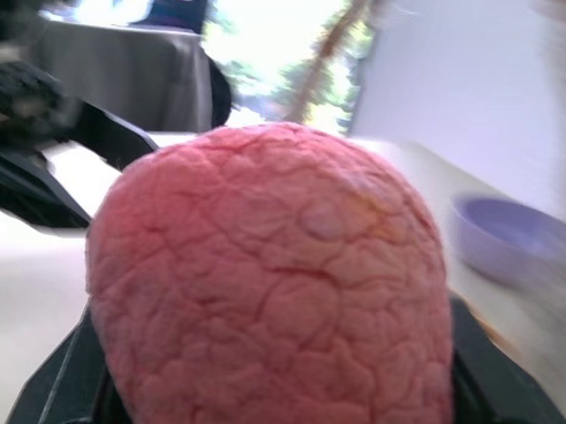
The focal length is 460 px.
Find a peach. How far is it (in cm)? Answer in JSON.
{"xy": [274, 331], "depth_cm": 5.4}
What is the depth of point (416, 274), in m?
0.060
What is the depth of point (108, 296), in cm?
6.1
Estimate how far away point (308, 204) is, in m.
0.057
